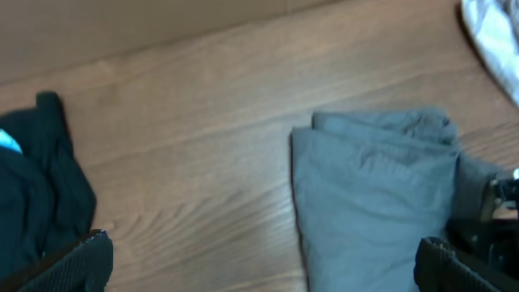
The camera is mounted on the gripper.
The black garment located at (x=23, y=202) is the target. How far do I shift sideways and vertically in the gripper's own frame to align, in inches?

12 to the left, 7 down

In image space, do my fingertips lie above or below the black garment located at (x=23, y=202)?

below

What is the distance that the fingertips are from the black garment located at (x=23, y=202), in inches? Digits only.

18

